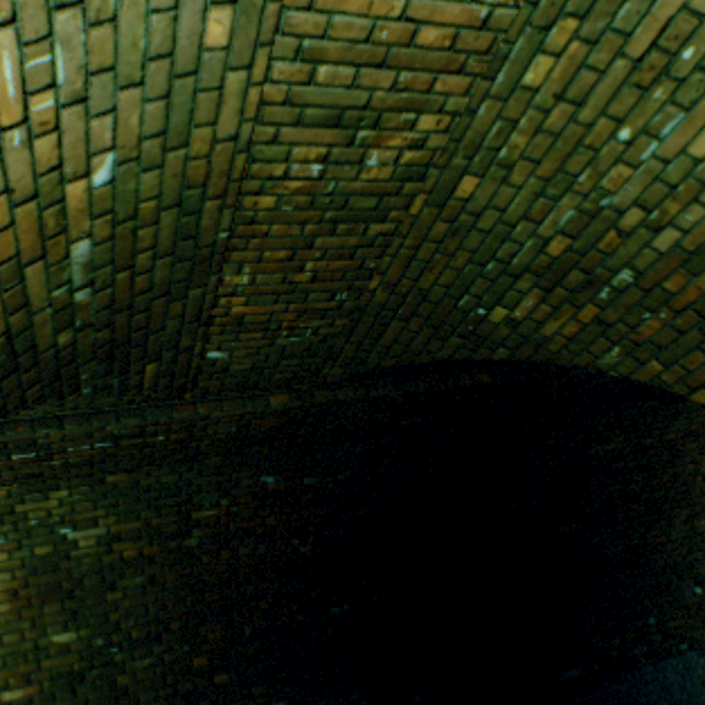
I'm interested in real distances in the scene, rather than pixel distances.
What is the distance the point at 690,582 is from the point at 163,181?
7799 mm

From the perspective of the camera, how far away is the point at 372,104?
9.07 feet

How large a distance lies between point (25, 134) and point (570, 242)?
2.38 meters

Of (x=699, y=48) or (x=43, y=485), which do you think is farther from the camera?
(x=43, y=485)

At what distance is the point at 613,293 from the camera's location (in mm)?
3626

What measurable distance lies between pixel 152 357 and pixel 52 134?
70.0 inches

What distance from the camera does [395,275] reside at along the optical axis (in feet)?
12.6

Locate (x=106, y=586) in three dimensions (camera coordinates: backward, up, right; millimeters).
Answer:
(-5742, -1922, -1985)

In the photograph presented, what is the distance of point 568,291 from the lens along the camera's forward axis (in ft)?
12.2

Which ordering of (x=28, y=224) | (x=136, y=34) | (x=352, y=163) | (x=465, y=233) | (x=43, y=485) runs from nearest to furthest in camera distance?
(x=136, y=34), (x=28, y=224), (x=352, y=163), (x=465, y=233), (x=43, y=485)

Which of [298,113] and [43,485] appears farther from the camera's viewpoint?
[43,485]

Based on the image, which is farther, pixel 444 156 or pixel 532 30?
pixel 444 156

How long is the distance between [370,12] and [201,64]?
0.56m

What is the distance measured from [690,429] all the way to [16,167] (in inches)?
293

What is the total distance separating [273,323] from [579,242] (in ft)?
5.40

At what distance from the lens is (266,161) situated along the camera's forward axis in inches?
114

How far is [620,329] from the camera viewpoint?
3.77m

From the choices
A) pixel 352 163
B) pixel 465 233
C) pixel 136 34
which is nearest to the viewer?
pixel 136 34

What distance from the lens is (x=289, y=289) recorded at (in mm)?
3737

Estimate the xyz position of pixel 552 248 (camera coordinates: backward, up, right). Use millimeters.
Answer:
(-3538, 485, 978)

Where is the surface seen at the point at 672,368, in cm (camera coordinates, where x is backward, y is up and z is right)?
(-374, -10, 168)

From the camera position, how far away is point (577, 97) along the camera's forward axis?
2857 mm

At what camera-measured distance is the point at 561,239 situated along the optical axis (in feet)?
11.4
